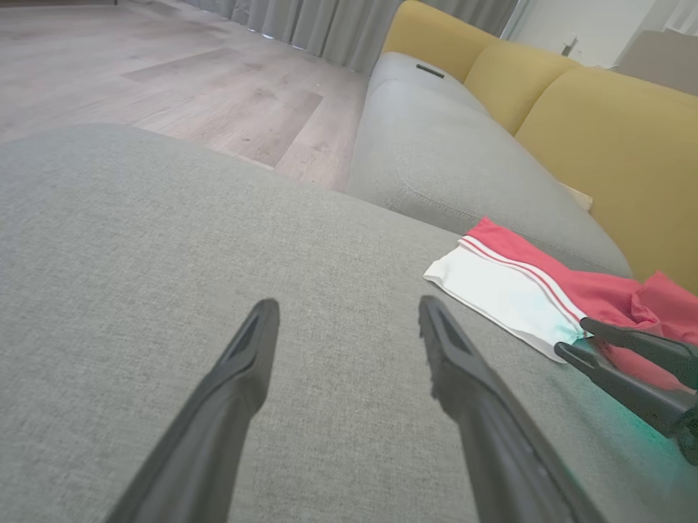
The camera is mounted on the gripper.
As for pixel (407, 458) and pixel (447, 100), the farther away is pixel (447, 100).
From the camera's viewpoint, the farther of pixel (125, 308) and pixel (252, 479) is pixel (125, 308).
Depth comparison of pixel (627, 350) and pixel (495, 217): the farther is pixel (495, 217).
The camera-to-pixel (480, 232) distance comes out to 15.5 inches.
